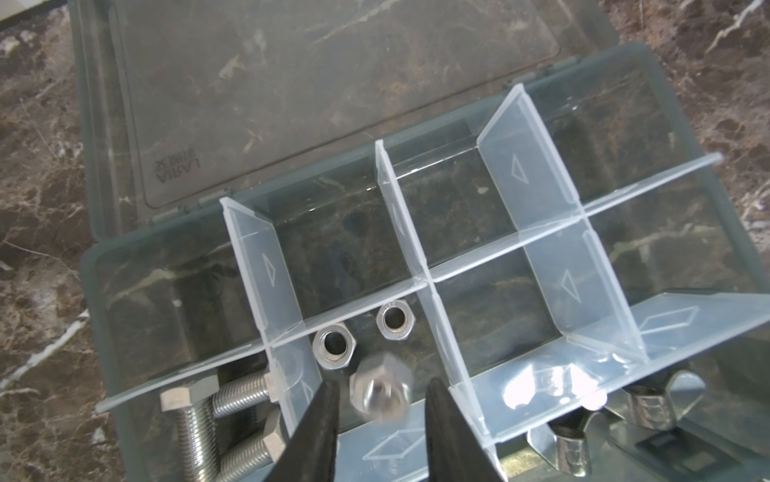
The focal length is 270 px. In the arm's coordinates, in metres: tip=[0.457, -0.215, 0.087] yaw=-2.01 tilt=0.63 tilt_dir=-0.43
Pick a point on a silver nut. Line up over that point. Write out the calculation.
Silver nut: at (381, 390)
Going straight down, the gripper lands at: (380, 354)
Error right in the picture ~ 0.001 m
Error up in the picture ~ -0.015 m
Picture right, in the arm's axes = (cos(yaw), sin(yaw)) = (cos(-2.01), sin(-2.01)) = (-0.425, -0.905)
Picture up, in the arm's axes = (-sin(yaw), cos(yaw)) = (0.905, -0.425)
Move = error right * picture right + error up * picture up = 0.001 * (-0.425, -0.905) + (-0.015) * (0.905, -0.425) = (-0.014, 0.005) m
Goal = tip + move = (0.457, -0.215) + (-0.014, 0.005) = (0.443, -0.210) m
Length of the move = sqrt((-0.014)**2 + 0.005**2) = 0.015 m
Lined up to begin with (within 0.02 m)? 0.015 < 0.02, so yes
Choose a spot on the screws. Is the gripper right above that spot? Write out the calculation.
Screws: at (195, 417)
Going straight down, the gripper lands at: (380, 354)
Error right in the picture ~ -0.094 m
Error up in the picture ~ -0.025 m
Picture right, in the arm's axes = (cos(yaw), sin(yaw)) = (cos(-2.01), sin(-2.01)) = (-0.425, -0.905)
Picture up, in the arm's axes = (-sin(yaw), cos(yaw)) = (0.905, -0.425)
Move = error right * picture right + error up * picture up = -0.094 * (-0.425, -0.905) + (-0.025) * (0.905, -0.425) = (0.017, 0.096) m
Goal = tip + move = (0.457, -0.215) + (0.017, 0.096) = (0.474, -0.119) m
Length of the move = sqrt(0.017**2 + 0.096**2) = 0.097 m
Lined up (within 0.02 m)? 0.097 >= 0.02, so no
